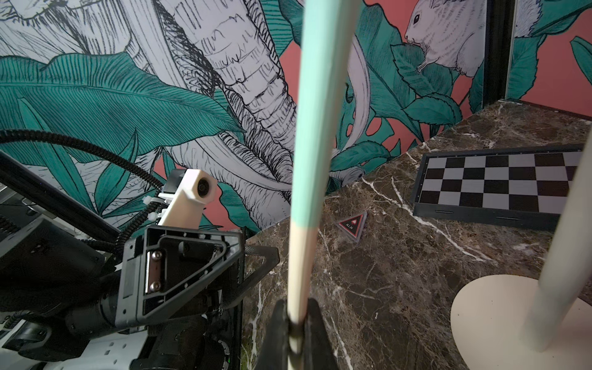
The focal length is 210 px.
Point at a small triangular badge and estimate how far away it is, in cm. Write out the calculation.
Position in the image: (352, 225)
Opposite edges: (351, 217), (360, 238)
Size in the image = √((360 - 351)² + (238 - 217)²) = 23 px
Real size ≈ 4.5 cm
Depth = focal length × real size / size in the image = 210 × 4.5 / 23 = 41.1 cm
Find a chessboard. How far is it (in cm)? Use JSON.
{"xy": [498, 187], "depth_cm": 31.3}
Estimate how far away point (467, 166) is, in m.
0.360
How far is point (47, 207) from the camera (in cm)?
46.6
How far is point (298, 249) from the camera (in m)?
0.067
